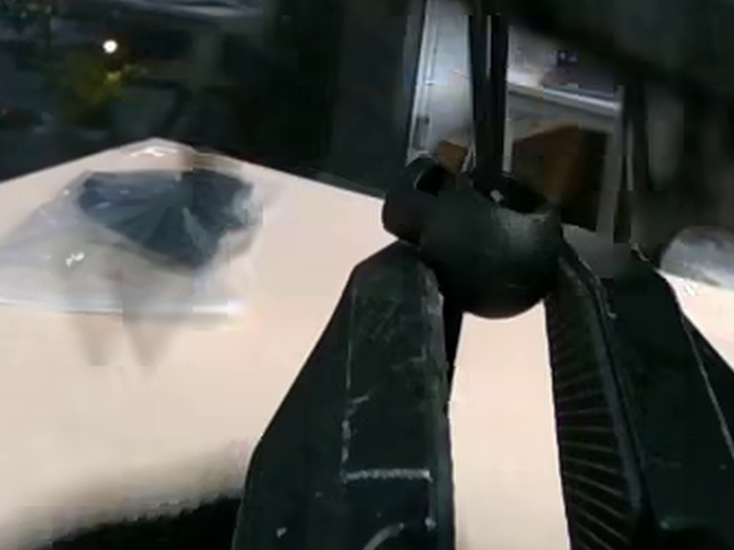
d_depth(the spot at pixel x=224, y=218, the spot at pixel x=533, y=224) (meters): 0.53
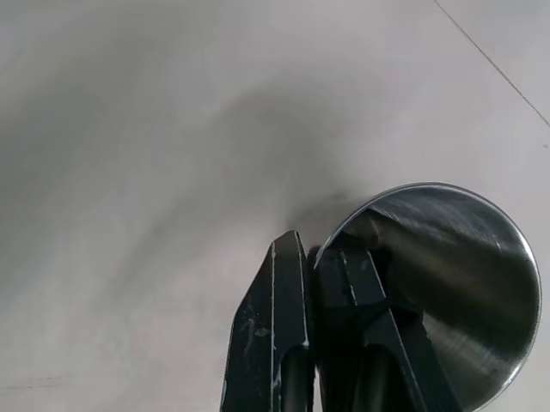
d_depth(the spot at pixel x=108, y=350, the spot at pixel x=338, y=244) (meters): 0.05
